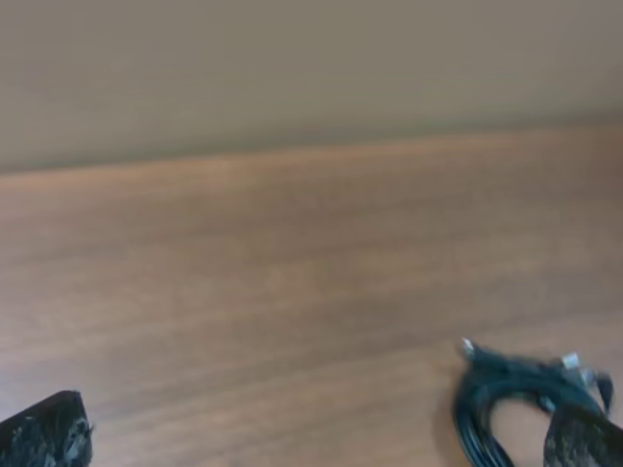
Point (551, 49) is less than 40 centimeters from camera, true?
no

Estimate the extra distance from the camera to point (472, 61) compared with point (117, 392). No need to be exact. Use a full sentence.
Along the optical axis, point (472, 61) is offset behind point (117, 392) by 15 centimeters.

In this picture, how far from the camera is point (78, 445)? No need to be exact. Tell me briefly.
The photo places point (78, 445) at a depth of 9 centimeters.

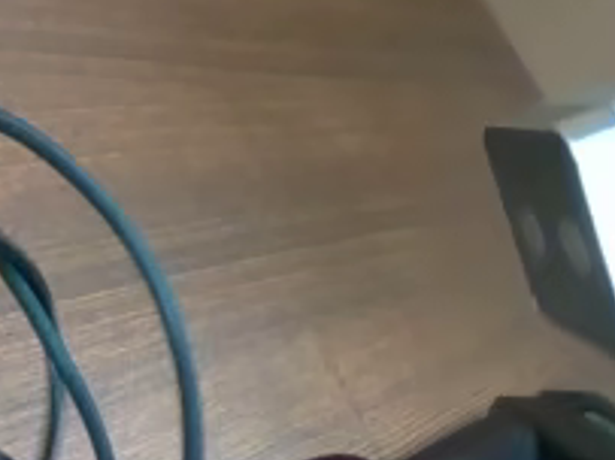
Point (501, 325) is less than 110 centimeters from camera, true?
yes

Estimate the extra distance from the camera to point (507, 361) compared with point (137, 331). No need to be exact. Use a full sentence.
Along the optical axis, point (507, 361) is offset behind point (137, 331) by 19 centimeters.

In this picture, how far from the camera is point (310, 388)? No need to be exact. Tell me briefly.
The photo places point (310, 388) at a depth of 50 centimeters.

